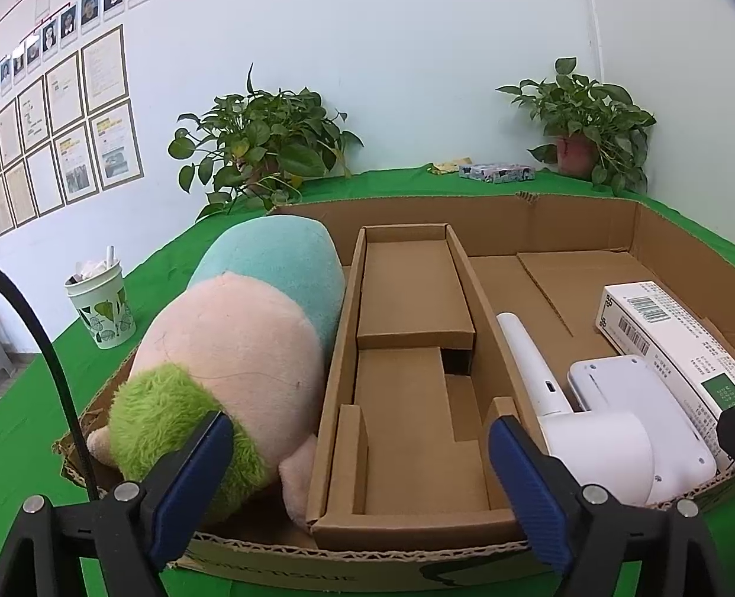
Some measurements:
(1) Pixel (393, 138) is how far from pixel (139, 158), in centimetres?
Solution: Roughly 83.9 centimetres
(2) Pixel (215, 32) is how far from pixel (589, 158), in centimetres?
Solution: Roughly 113.4 centimetres
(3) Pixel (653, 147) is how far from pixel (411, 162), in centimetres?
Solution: Roughly 71.2 centimetres
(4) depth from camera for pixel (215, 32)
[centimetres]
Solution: Roughly 81.2 centimetres
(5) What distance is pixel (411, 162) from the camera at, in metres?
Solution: Roughly 1.038 metres
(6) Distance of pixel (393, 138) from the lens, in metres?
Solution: Roughly 1.003 metres
